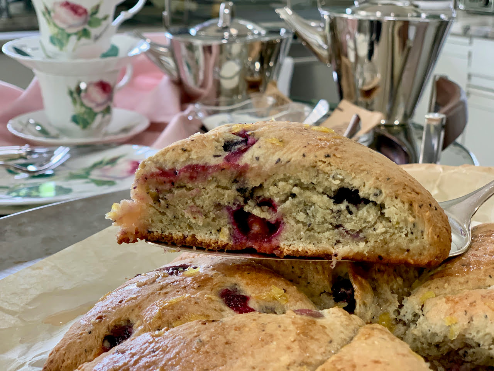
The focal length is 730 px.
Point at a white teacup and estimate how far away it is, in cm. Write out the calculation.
Location: (80, 101)
Edges: (45, 109), (129, 80)
Size in the image = √((129 - 45)² + (109 - 80)²) = 89 px
Physical size ≈ 8.8 cm
Depth = focal length × physical size / size in the image = 730 × 8.8 / 89 = 72.2 cm
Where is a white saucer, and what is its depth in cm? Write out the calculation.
Location: (114, 132)
Edges: (9, 130), (148, 125)
Size in the image = √((148 - 9)² + (130 - 125)²) = 139 px
Physical size ≈ 14.3 cm
Depth = focal length × physical size / size in the image = 730 × 14.3 / 139 = 75.1 cm
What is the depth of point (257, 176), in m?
0.481
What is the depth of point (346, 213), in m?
0.476
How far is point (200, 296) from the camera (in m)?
0.460
